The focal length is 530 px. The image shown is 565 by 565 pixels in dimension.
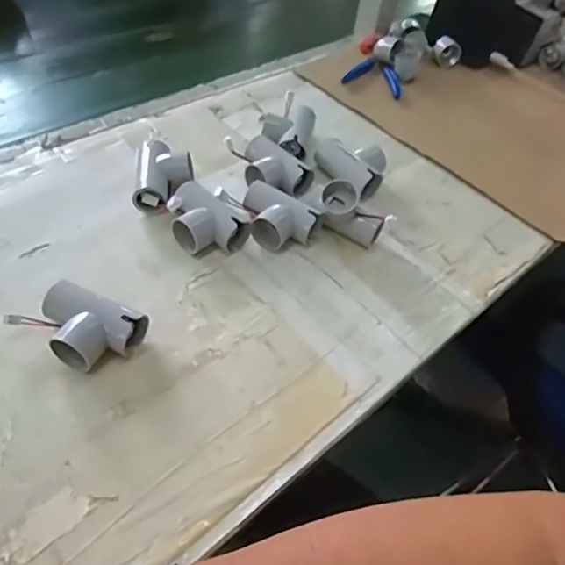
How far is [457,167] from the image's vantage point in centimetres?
62.6

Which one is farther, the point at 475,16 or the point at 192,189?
the point at 475,16

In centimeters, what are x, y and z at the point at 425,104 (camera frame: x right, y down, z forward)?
(19.2, -23.8, 71.1)

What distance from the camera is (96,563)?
0.320 meters

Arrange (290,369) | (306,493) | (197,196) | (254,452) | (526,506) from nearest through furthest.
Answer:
(526,506) → (254,452) → (290,369) → (197,196) → (306,493)

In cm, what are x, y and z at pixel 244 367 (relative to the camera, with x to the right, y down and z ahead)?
(-3.0, 6.7, 41.8)

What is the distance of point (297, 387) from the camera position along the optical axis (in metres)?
0.413

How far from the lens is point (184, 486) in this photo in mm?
355

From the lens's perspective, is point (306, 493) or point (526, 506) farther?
point (306, 493)

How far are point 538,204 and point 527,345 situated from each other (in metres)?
0.175

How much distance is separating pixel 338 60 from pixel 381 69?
6.4cm

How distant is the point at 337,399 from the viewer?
1.352 feet

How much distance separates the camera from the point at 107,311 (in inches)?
15.49

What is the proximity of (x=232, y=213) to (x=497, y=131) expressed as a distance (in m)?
0.417

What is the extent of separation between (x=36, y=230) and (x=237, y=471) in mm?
287

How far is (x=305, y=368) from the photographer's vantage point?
424 mm

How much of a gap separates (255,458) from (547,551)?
197 millimetres

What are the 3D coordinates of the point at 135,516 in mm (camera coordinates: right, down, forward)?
(-94, 149, 338)

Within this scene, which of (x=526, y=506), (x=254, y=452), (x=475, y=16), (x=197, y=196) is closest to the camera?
(x=526, y=506)

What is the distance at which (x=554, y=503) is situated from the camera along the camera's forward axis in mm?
250

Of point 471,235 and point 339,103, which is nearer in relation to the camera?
point 471,235

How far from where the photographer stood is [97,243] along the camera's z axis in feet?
1.574

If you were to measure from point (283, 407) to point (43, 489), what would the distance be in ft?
0.559
